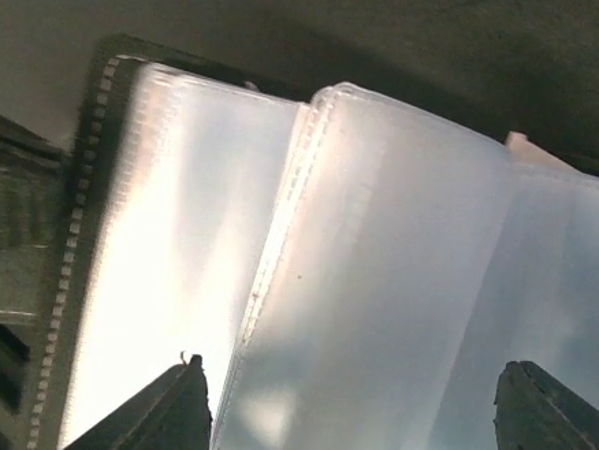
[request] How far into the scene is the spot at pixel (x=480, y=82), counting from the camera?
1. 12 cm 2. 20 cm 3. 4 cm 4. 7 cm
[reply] 1
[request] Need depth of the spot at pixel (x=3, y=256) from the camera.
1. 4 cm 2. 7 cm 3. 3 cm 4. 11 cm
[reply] 4
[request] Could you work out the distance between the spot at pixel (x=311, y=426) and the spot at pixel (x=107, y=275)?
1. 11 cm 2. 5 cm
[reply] 2
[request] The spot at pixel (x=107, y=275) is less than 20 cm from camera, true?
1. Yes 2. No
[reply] 1
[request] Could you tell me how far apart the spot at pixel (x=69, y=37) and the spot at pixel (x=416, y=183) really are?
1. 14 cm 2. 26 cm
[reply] 1
